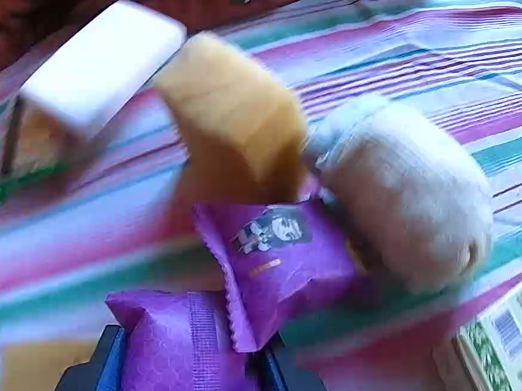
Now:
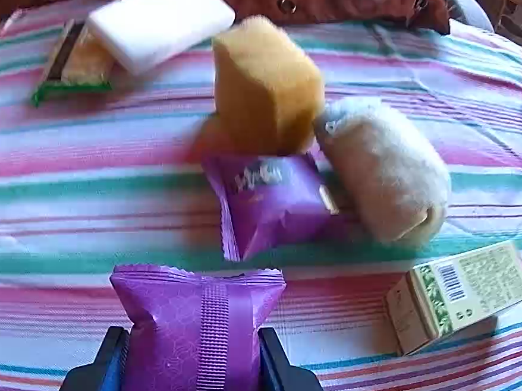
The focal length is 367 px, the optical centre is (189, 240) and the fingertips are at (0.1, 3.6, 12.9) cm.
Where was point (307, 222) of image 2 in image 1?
[334, 285]
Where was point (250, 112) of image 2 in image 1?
[219, 163]
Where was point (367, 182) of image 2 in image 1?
[387, 226]
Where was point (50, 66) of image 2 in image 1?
[1, 157]
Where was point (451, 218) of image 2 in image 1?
[495, 215]
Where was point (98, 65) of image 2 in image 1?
[49, 142]
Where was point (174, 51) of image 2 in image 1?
[126, 97]
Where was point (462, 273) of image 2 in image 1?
out of view
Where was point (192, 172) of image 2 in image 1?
[178, 250]
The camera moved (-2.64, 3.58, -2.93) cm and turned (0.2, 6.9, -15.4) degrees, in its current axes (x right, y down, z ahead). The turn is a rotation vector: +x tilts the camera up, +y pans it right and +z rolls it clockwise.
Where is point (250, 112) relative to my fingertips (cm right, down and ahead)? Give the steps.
In image 1: (219, 163)
Lens distortion: too large to triangulate
Depth: about 16.8 cm
Right of the camera: about 2.9 cm
Down from the camera: about -6.2 cm
Offset = (right, down, depth) - fingertips = (2.9, -6.2, 16.8) - (0.1, 3.6, 12.9) = (2.8, -9.8, 3.9) cm
If I closed now, would that point be between the fingertips? no
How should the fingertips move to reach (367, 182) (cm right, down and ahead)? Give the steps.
In image 1: (387, 226)
Lens distortion: too large to triangulate
Depth: about 14.1 cm
Right of the camera: about 7.5 cm
Down from the camera: about -2.5 cm
Offset = (right, down, depth) - fingertips = (7.5, -2.5, 14.1) - (0.1, 3.6, 12.9) = (7.4, -6.1, 1.2) cm
If I closed now, would that point be between the fingertips? no
